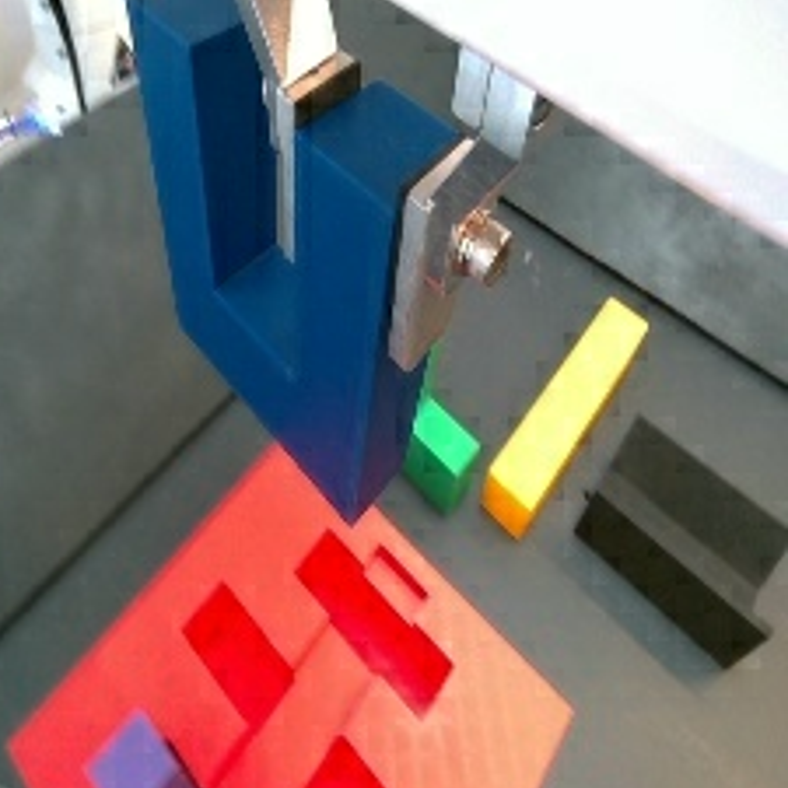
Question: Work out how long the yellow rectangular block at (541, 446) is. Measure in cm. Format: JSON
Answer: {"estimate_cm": 20.3}

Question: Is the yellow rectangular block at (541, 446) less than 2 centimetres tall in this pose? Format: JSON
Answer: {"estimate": false}

